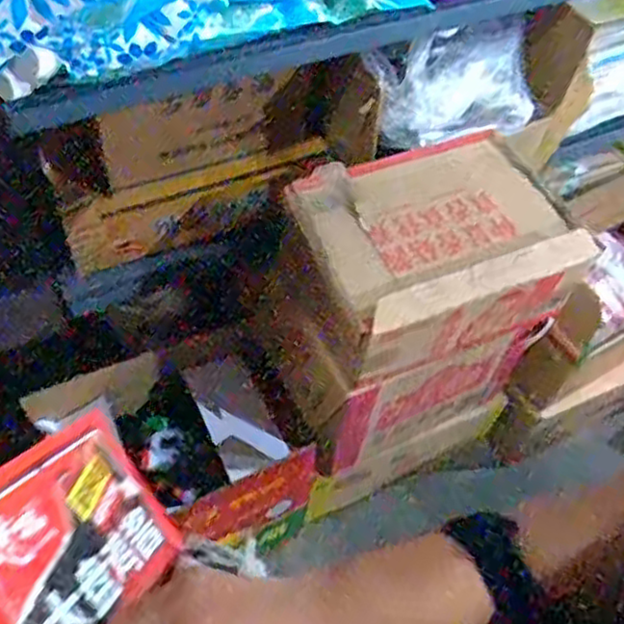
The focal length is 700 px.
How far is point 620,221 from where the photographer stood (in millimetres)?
1349

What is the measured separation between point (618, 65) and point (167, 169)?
29.39 inches

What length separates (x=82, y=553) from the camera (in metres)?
0.386

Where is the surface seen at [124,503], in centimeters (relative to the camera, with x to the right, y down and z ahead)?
(-11.8, 11.9, 44.9)

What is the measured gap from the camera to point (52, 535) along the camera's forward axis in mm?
374

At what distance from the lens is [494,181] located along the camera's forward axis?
3.114 feet

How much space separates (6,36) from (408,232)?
19.94 inches

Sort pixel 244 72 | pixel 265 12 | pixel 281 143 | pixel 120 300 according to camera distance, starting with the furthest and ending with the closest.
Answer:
pixel 120 300 > pixel 281 143 > pixel 244 72 > pixel 265 12

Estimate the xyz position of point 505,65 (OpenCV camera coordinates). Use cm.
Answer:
(26.7, -34.4, 96.1)

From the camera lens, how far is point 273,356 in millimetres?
1037

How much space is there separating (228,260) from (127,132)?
0.226 metres

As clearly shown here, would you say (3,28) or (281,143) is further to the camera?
(281,143)

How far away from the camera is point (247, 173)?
96.2 centimetres

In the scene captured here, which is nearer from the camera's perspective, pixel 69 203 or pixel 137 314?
pixel 69 203

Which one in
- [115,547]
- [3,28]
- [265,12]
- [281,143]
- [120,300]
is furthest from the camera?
[120,300]

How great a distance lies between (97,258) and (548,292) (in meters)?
0.627

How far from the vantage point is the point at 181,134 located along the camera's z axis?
2.982 feet

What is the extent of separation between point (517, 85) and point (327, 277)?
0.409 m

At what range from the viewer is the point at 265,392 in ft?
3.563

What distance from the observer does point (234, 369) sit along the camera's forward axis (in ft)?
3.572

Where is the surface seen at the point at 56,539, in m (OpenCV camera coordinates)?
(-0.135, 0.118, 0.375)

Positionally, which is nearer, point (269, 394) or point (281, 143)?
point (281, 143)

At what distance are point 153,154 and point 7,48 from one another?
308 millimetres
